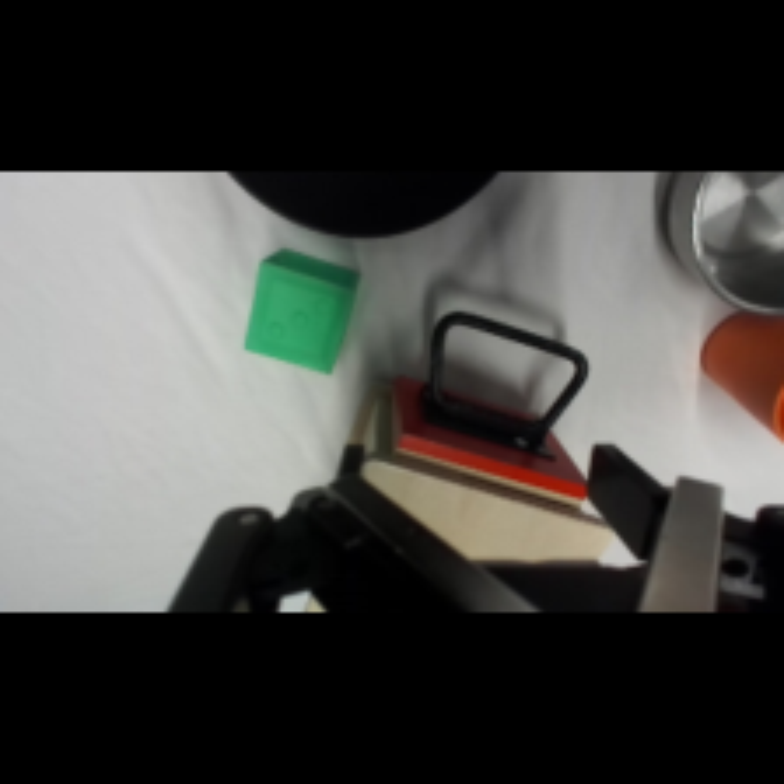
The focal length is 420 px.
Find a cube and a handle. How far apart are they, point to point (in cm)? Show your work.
Cube: pixel (302, 313), depth ≈ 25.1 cm
Handle: pixel (505, 372), depth ≈ 32.0 cm
Offset in the image plane ≈ 14.2 cm
Depth offset = 32.0 - 25.1 = 6.9 cm
Distance = √(offset in the image plane² + depth offset²) = √(14.2² + 6.9²) = 15.8 cm
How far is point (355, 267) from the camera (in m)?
0.289
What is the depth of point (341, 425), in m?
0.338
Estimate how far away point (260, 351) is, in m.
0.258
